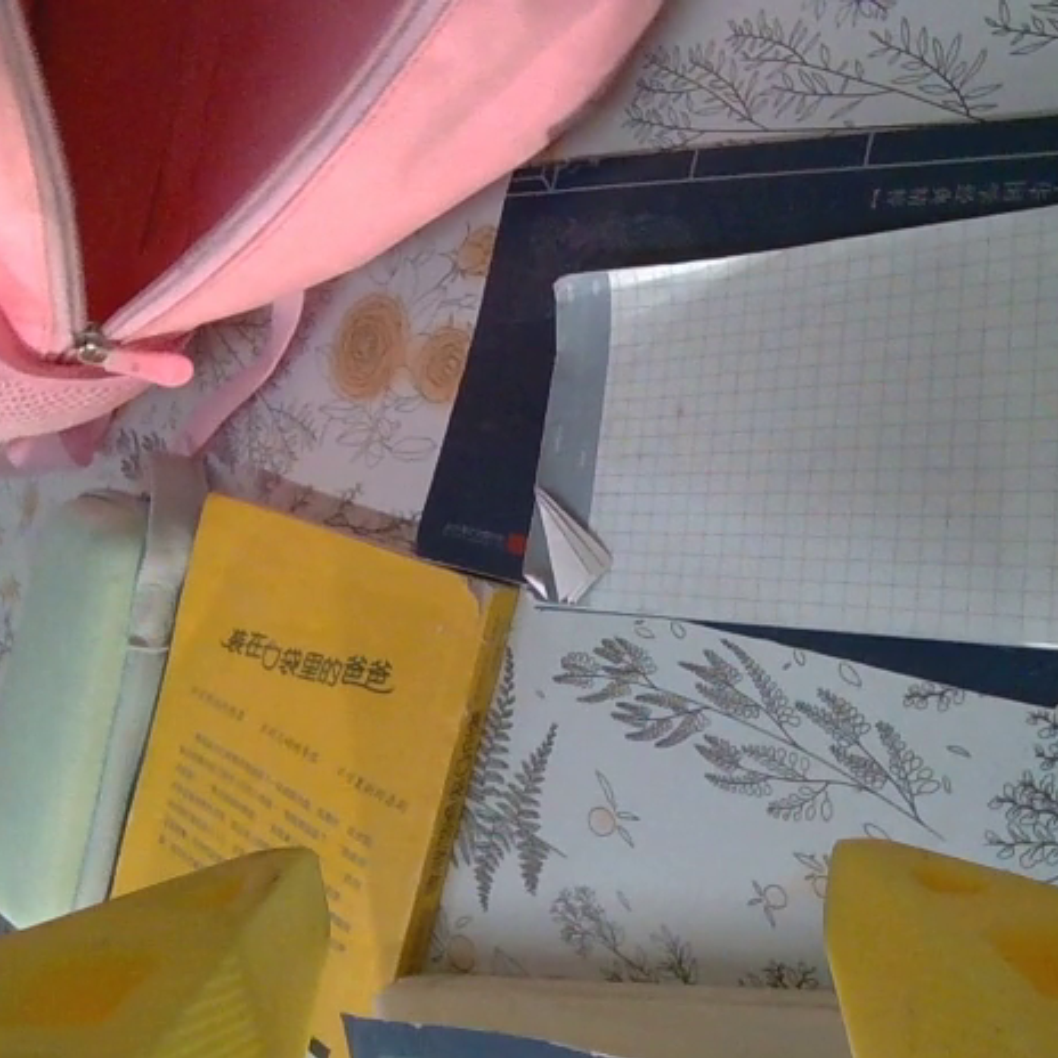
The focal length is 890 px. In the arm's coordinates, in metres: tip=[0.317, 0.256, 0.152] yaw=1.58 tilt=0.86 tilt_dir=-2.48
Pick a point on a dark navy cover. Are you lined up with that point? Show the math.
Dark navy cover: pixel (742, 192)
Spot straight below the gripper: (913, 797)
Error right in the image ≈ -0.027 m
Error up in the image ≈ 0.156 m
Image right, in the arm's axes = (cos(yaw), sin(yaw)) = (cos(1.58), sin(1.58)) = (-0.009, 1.000)
Image up, in the arm's axes = (-sin(yaw), cos(yaw)) = (-1.000, -0.009)
Move = error right * image right + error up * image up = -0.027 * (-0.009, 1.000) + 0.156 * (-1.000, -0.009) = (-0.156, -0.028) m
New position = tip + move = (0.317, 0.256) + (-0.156, -0.028) = (0.161, 0.228) m
Length of the move = sqrt((-0.156)^2 + (-0.028)^2) = 0.158 m
Lined up (within 0.02 m)? 0.158 >= 0.02, so no
